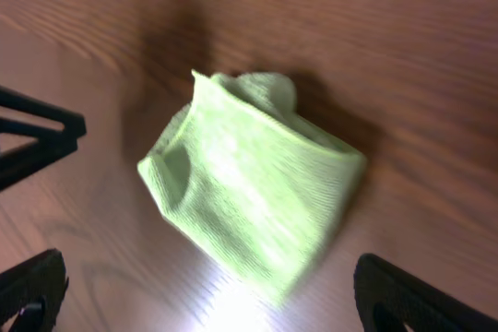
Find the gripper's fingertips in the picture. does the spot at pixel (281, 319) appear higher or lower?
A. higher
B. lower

B

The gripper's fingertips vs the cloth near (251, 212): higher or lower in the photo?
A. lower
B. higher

A

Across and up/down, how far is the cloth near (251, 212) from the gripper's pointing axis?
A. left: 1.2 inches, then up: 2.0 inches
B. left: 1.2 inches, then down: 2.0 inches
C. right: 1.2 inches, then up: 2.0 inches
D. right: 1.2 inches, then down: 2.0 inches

D

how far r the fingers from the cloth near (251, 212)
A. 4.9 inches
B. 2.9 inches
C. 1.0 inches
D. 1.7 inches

A

